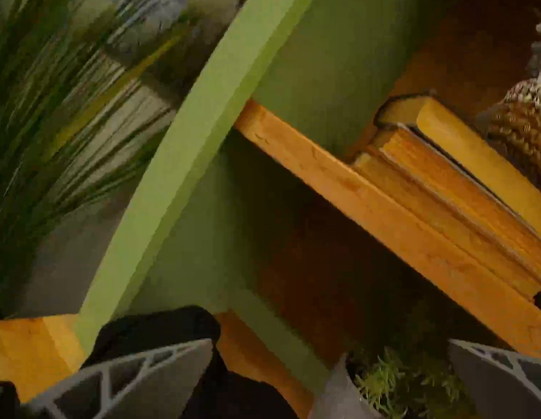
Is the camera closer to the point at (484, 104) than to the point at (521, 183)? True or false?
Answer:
False
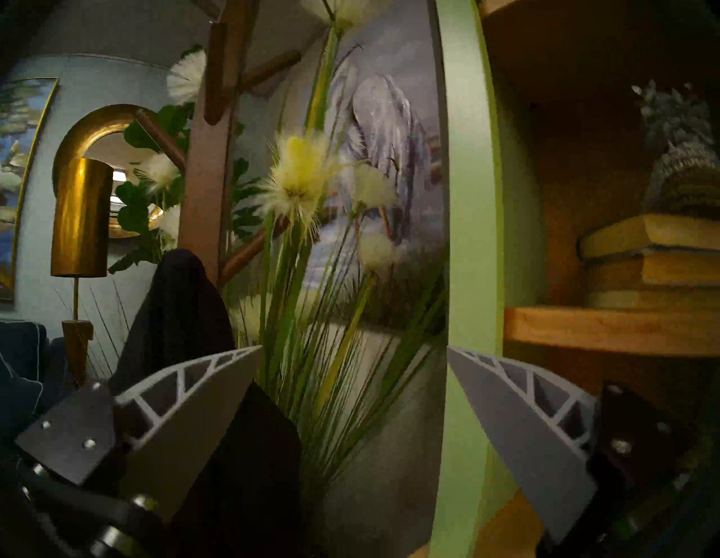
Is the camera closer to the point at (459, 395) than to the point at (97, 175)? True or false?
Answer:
True
